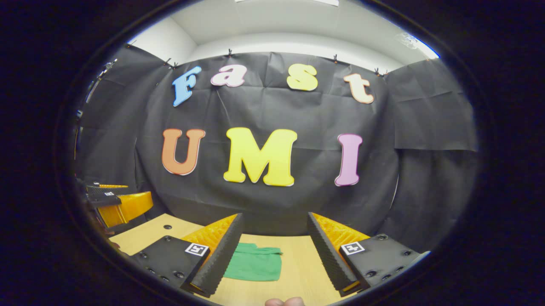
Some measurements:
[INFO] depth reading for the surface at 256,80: 72.0 cm
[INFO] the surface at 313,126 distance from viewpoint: 67.9 cm
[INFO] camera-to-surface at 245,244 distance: 53.3 cm
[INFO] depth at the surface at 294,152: 65.9 cm
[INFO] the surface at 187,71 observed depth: 69.0 cm
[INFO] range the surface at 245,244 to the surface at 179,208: 44.9 cm
